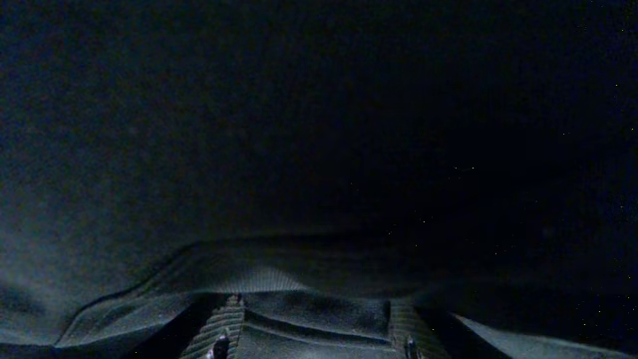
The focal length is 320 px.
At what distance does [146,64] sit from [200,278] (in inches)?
2.33

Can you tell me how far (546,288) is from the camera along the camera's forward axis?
88mm

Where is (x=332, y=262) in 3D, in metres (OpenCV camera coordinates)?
(0.004, 0.022, 0.083)

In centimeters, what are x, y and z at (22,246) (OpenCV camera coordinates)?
(-7.8, 1.8, 8.5)

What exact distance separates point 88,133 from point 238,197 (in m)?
0.033

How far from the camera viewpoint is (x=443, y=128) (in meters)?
0.063

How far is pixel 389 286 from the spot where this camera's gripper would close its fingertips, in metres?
0.022

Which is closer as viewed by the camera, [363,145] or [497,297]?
[363,145]

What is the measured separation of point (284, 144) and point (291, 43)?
0.020 metres

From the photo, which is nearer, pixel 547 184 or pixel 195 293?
pixel 547 184

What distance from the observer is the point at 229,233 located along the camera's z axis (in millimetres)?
80

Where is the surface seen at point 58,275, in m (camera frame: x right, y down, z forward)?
(-0.074, 0.028, 0.092)

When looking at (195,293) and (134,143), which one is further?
(195,293)

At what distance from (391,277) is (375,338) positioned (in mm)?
39

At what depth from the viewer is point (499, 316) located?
9.6 cm

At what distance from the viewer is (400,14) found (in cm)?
5.0

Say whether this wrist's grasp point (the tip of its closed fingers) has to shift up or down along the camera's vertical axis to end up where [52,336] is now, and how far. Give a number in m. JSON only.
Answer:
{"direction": "down", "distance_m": 0.019}

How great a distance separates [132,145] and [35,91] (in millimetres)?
18

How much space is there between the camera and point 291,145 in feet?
0.216

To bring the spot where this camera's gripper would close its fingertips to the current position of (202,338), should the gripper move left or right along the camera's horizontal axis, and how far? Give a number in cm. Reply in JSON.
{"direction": "left", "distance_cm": 2.4}

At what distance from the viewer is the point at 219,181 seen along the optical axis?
7.1cm

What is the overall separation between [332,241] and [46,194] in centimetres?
6.8

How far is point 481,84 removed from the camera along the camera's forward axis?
0.189 feet

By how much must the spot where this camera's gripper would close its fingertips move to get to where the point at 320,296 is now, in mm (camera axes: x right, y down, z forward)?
(2, 1, 4)

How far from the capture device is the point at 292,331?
112mm
